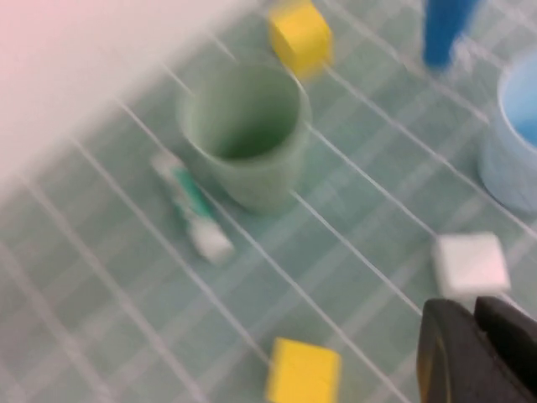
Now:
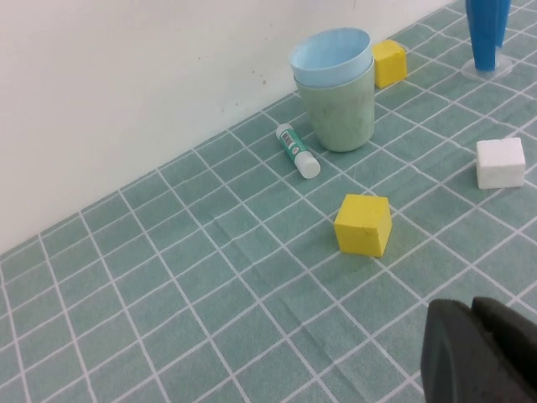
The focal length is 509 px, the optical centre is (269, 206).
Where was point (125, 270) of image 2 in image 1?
out of view
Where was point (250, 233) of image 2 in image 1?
[143, 360]
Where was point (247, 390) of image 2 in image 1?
out of view
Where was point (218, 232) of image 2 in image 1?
[96, 356]
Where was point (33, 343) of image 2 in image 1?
out of view
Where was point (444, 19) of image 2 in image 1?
out of view
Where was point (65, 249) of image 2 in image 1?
out of view
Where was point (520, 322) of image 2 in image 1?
on the gripper
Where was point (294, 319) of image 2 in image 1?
out of view
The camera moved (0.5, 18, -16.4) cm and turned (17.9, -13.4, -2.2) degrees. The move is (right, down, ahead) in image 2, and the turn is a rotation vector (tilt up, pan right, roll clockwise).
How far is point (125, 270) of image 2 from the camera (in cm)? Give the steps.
Same point in image 1: out of view, so can't triangulate
Depth ≈ 48.1 cm
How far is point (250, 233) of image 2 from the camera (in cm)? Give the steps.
Same point in image 1: (143, 360)
Lens distortion: small
With the camera's turn undone = (143, 360) rotated by (-17.9, 13.4, 2.2) degrees = (246, 546)
Shift in y = 546 - 233 = 313 px
Pixels from centre = 546 - 206 = 340 px
Depth = (focal length × move down - pixels from centre × move ahead) / shift = (509 × 18 - 340 × (-16.4)) / 313 = (9162 - (-5576)) / 313 = 14738 / 313 = 47.1 cm
